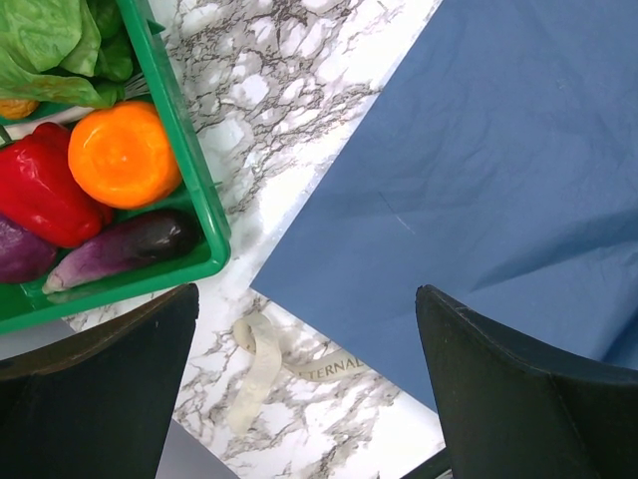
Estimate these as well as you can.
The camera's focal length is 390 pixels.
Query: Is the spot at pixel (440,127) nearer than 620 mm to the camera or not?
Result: yes
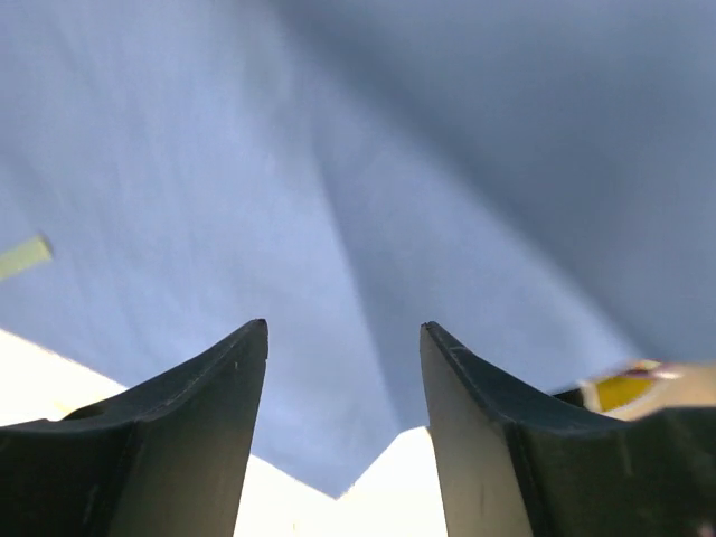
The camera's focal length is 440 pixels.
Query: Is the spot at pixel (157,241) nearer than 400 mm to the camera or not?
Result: yes
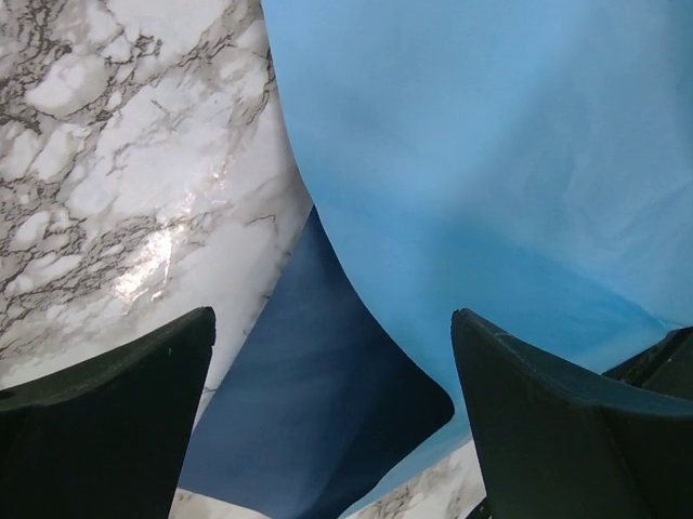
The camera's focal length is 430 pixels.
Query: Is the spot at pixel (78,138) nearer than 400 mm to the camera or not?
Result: yes
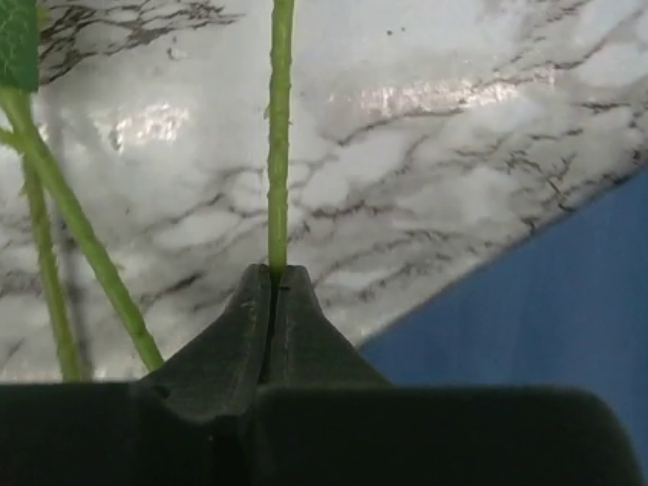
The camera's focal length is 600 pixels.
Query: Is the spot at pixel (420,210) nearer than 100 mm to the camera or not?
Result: no
